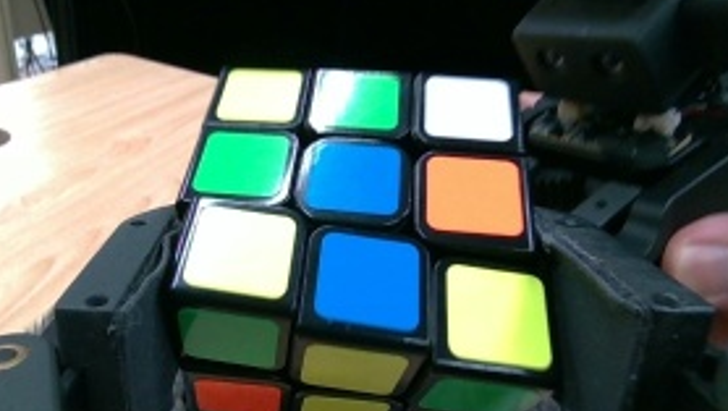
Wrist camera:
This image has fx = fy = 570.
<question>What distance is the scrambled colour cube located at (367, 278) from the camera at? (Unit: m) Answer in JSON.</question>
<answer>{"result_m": 0.086}</answer>
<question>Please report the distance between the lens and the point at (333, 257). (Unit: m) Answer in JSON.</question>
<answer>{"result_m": 0.088}</answer>
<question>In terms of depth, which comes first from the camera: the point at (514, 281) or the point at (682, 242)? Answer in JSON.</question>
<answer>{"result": "point at (514, 281)"}</answer>
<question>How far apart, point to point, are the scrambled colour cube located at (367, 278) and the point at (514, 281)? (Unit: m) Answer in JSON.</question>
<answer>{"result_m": 0.024}</answer>
